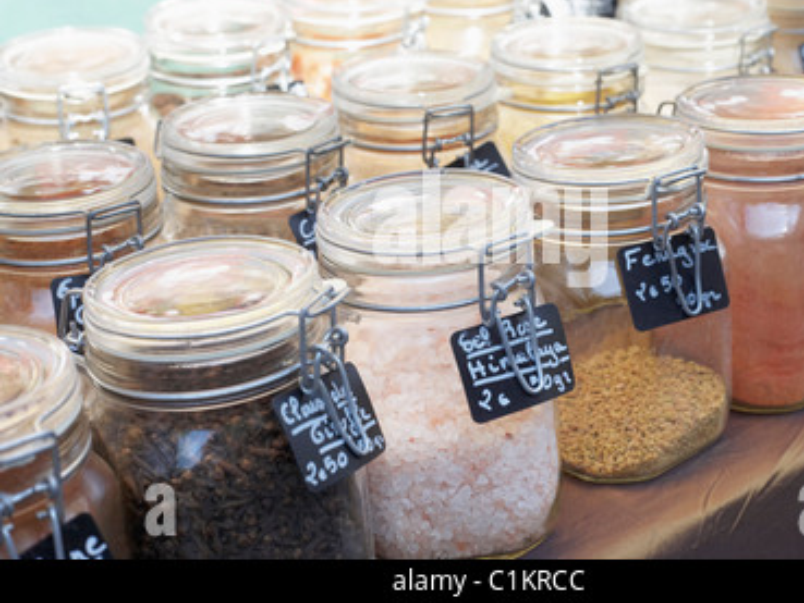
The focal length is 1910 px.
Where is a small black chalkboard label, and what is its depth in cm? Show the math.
Location: (325, 432)
Opposite edges: (325, 375), (332, 484)
Apparent span = sqrt((332 - 325)**2 + (484 - 375)**2) = 109 px
Physical span ~ 4.3 cm
Distance = focal length * physical span / apparent span = 1910 * 4.3 / 109 = 75.3 cm
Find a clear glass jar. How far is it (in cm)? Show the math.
Location: (421, 366)
Opposite edges: (408, 175), (469, 554)
Apparent span = sqrt((469 - 408)**2 + (554 - 175)**2) = 384 px
Physical span ~ 16.4 cm
Distance = focal length * physical span / apparent span = 1910 * 16.4 / 384 = 81.6 cm
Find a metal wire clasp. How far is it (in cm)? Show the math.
Location: (330, 364)
Opposite edges: (314, 299), (358, 456)
Apparent span = sqrt((358 - 314)**2 + (456 - 299)**2) = 163 px
Physical span ~ 6.6 cm
Distance = focal length * physical span / apparent span = 1910 * 6.6 / 163 = 77.3 cm
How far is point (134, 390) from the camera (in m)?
0.756
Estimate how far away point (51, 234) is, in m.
0.850
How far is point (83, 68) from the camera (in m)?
1.019
